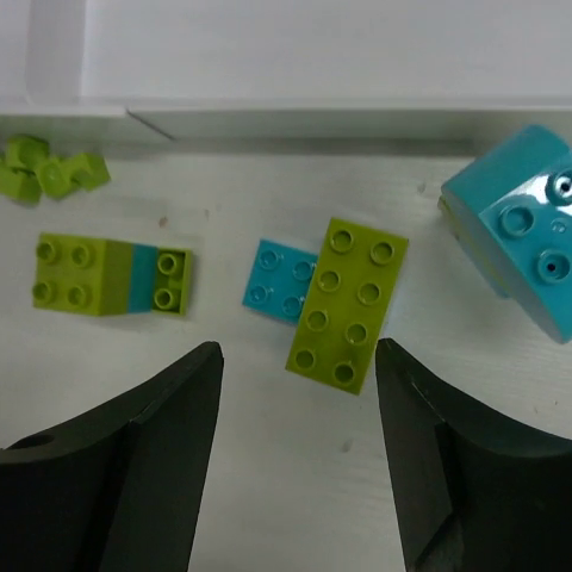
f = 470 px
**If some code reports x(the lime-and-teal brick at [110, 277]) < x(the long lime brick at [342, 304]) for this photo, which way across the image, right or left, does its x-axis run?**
right

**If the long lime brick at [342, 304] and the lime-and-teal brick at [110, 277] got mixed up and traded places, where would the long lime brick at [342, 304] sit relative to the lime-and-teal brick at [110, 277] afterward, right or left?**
left

